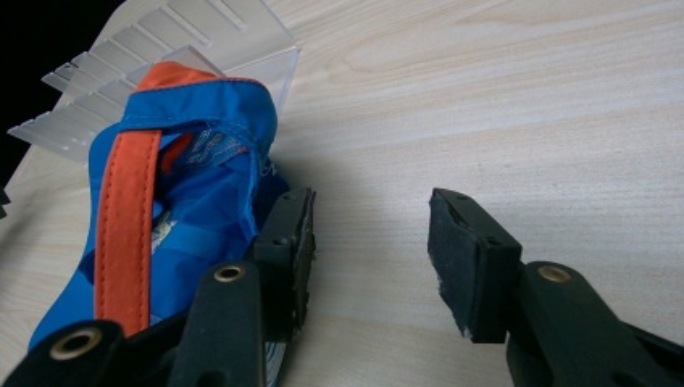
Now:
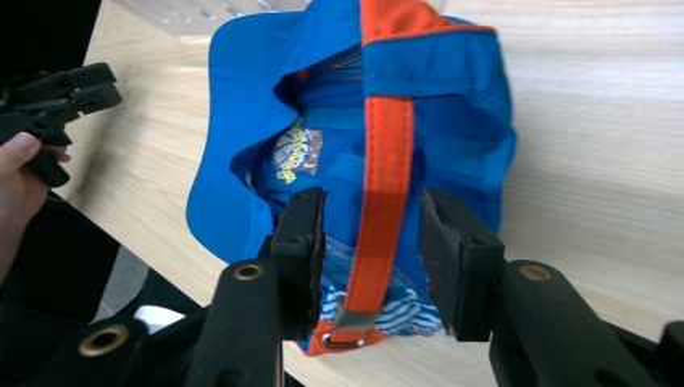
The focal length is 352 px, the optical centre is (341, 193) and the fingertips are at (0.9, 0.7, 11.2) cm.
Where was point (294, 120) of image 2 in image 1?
[159, 213]
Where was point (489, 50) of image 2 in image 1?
[241, 93]
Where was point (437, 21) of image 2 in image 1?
[202, 77]
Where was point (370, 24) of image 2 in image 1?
[139, 83]
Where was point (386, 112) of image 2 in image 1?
[132, 143]
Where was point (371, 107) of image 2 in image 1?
[119, 140]
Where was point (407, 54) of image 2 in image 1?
[164, 99]
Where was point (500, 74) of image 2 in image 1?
[251, 110]
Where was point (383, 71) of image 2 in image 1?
[138, 113]
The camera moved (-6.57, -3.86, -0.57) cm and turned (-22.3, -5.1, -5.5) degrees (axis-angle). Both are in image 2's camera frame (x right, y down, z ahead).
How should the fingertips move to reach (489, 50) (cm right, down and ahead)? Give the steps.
Same point in image 1: (241, 93)
Lens distortion: small
Corrected for the turn = (241, 93) rotated by (22.3, 5.1, 5.5) degrees = (275, -89)
Parallax in x = 275 - 489 = -214 px
Pixels from centre = 275 - 341 = -66 px
Depth = (focal length * move right - pixels from centre * move ahead) / parallax = (352 * (-6.57) - (-66) * (-0.57)) / (-214) = (-2312.64 - 37.62) / (-214) = -2350.26 / (-214) = 11.0 cm
Right of the camera = (x - centre x) * depth / focal length = (489 - 341) * 11.0 / 352 = 4.6 cm
Down from the camera = (y - centre y) * depth / focal length = (50 - 193) * 11.0 / 352 = -4.5 cm
Offset = (right, down, depth) - fingertips = (4.6, -4.5, 11.0) - (0.9, 0.7, 11.2) = (3.7, -5.2, -0.2) cm
Would the fingertips close on that exact spot? no
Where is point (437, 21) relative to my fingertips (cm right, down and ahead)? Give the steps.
Same point in image 1: (202, 77)
Lens distortion: small
Corrected for the turn = (202, 77) rotated by (22.3, 5.1, 5.5) degrees = (229, -116)
Parallax in x = 229 - 437 = -208 px
Pixels from centre = 229 - 341 = -112 px
Depth = (focal length * move right - pixels from centre * move ahead) / parallax = (352 * (-6.57) - (-112) * (-0.57)) / (-208) = (-2312.64 - 63.84) / (-208) = -2376.48 / (-208) = 11.4 cm
Right of the camera = (x - centre x) * depth / focal length = (437 - 341) * 11.4 / 352 = 3.1 cm
Down from the camera = (y - centre y) * depth / focal length = (21 - 193) * 11.4 / 352 = -5.6 cm
Offset = (right, down, depth) - fingertips = (3.1, -5.6, 11.4) - (0.9, 0.7, 11.2) = (2.2, -6.3, 0.2) cm
Would the fingertips close on that exact spot? no
